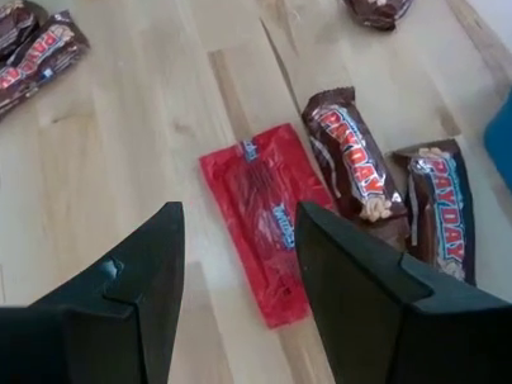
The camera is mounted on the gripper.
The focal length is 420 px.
To bring the tool in line with the flat red packet at (x=260, y=219), nudge it right.
The remaining forward travel before the fingers are even with the flat red packet at (x=260, y=219) is 11.9 cm.
